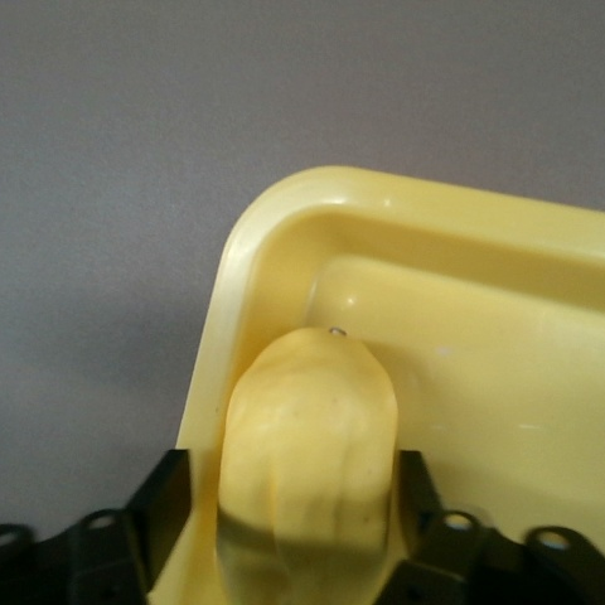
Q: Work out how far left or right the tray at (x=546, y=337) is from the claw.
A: It comes to 84 mm to the right.
